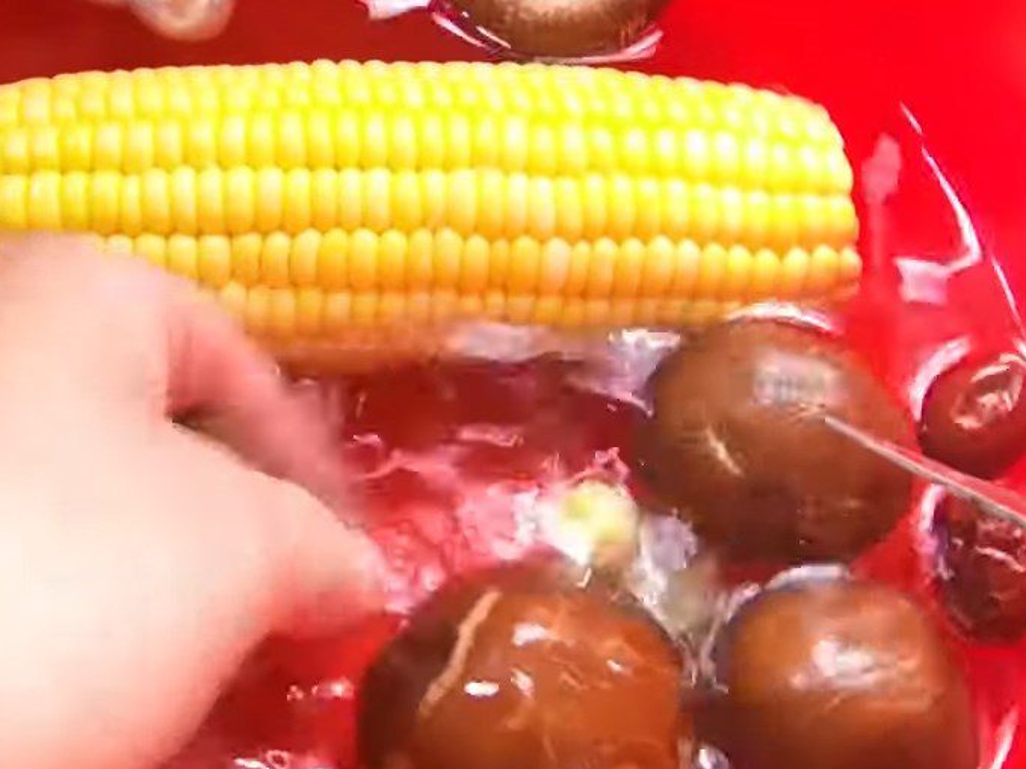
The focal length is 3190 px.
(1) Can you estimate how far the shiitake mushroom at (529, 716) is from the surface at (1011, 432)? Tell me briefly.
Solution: That's roughly 4.5 inches.
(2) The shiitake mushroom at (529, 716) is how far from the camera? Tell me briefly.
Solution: It's 20.5 inches away.
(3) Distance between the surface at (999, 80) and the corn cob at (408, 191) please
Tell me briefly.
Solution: Somewhere around 5.0 inches.
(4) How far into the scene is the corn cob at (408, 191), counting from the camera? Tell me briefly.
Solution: The corn cob at (408, 191) sits about 21.6 inches away.
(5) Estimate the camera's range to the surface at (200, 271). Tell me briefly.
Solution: About 21.6 inches.
